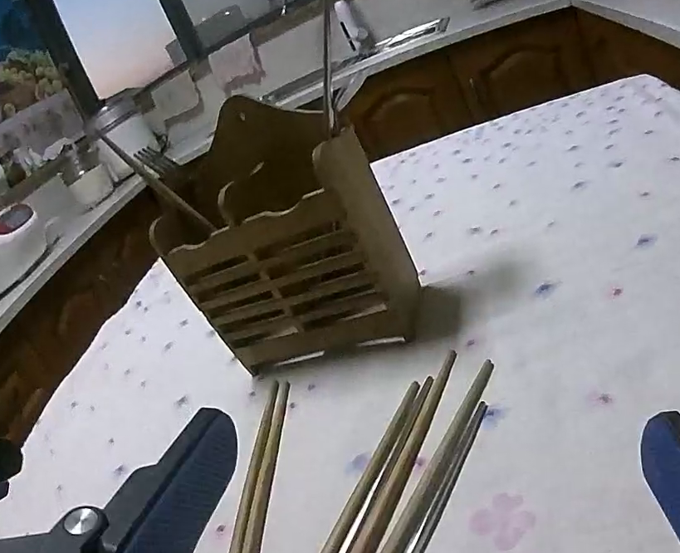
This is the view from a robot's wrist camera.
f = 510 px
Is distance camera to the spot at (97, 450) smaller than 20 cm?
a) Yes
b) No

b

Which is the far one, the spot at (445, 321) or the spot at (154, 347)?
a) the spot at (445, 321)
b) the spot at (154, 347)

b

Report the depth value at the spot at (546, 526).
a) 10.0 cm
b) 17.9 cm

b

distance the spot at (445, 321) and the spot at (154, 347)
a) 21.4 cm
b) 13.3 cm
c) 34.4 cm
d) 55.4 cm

c

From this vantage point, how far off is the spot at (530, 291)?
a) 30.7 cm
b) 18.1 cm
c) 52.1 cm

a

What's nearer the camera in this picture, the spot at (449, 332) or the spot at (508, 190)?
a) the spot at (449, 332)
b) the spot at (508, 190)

a

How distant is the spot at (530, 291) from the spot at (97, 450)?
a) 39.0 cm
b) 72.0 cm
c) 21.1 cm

a

